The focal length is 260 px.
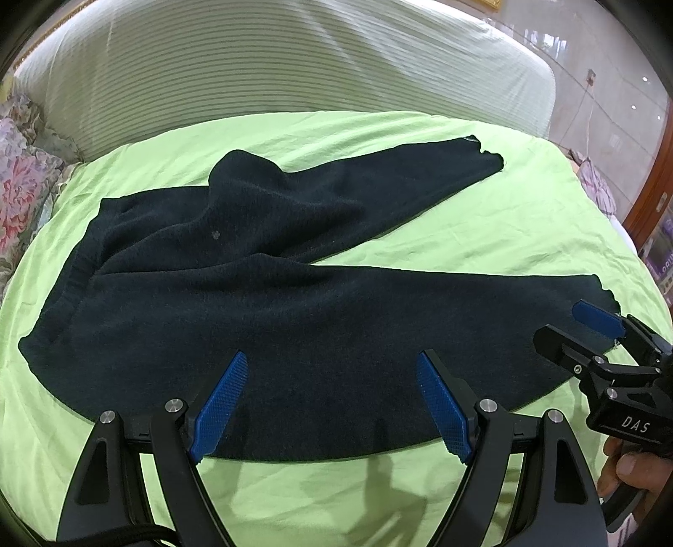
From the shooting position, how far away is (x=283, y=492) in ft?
0.434

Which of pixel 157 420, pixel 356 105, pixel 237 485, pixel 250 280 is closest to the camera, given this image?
pixel 157 420

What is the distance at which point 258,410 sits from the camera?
0.536 feet

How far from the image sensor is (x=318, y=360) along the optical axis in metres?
0.187

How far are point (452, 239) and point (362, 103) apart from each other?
16.14 inches

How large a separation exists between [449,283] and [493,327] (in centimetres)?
6.3

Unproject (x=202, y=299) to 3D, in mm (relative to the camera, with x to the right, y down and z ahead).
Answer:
(-109, 15, 199)

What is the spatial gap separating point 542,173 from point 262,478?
0.766 meters

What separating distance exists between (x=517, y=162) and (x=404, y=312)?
508 millimetres

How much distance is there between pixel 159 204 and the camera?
248 mm

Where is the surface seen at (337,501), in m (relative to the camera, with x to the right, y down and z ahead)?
(0.004, 0.152, 0.131)

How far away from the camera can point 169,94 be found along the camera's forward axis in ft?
1.124

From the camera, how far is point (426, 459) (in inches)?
5.91

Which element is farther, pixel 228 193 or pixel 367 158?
pixel 367 158

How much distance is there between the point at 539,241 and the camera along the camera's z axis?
11.11 inches

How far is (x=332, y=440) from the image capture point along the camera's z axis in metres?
0.157

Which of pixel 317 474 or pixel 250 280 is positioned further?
pixel 250 280
